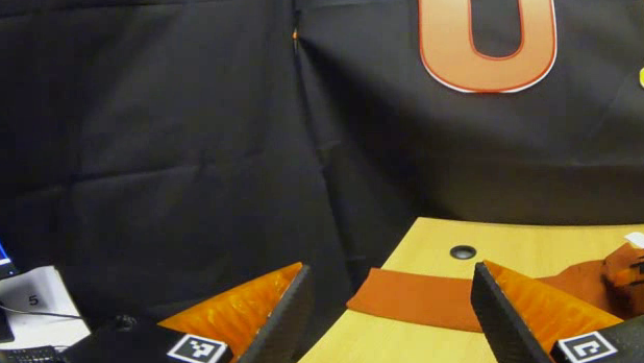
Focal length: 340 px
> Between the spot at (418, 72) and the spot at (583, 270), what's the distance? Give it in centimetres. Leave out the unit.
53.9
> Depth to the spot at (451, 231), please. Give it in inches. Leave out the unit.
27.2
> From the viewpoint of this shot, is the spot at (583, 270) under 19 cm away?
No
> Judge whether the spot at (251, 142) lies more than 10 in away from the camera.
Yes
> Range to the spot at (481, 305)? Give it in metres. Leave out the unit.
0.122
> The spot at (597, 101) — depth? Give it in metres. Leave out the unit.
0.445
